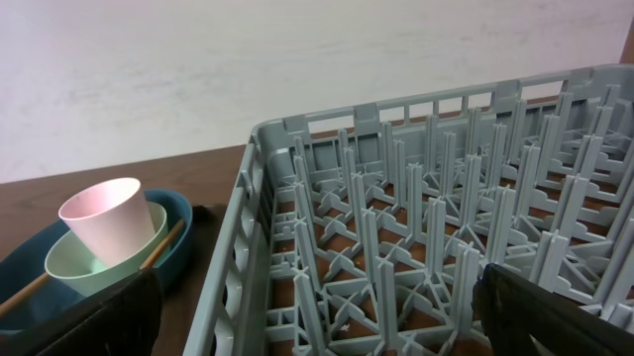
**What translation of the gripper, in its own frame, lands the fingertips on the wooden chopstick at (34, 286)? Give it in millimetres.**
Left 267 mm / down 149 mm / forward 158 mm

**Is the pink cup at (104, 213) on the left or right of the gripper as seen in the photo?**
Left

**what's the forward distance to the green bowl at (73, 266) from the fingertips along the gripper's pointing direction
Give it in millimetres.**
Approximately 195 mm

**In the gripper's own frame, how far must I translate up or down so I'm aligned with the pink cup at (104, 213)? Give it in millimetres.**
Down 86 mm

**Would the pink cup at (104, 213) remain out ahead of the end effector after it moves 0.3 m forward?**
No

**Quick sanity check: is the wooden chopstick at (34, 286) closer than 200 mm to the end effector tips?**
No

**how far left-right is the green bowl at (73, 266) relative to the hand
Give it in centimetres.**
Left 25.8 cm

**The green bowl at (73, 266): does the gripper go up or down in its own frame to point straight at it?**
Down

